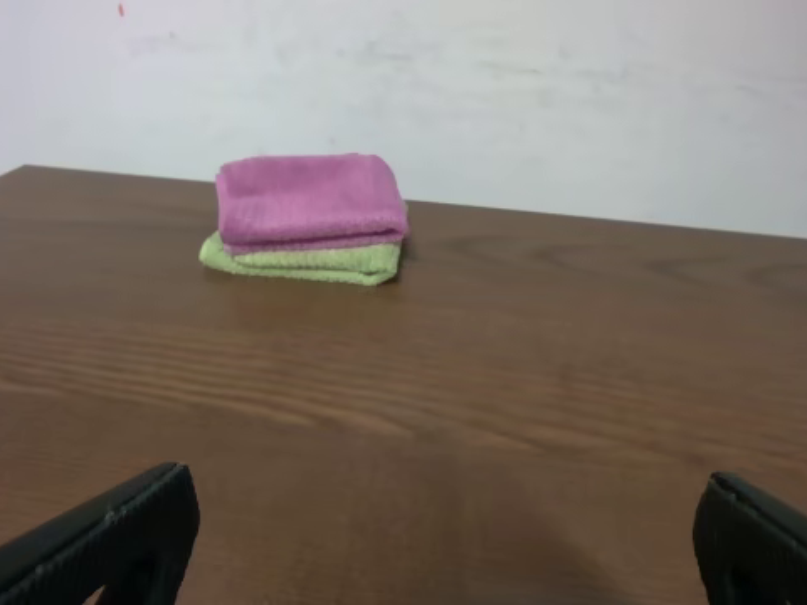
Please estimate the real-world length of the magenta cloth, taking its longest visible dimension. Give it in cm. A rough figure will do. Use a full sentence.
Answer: The estimated length of the magenta cloth is 15cm.
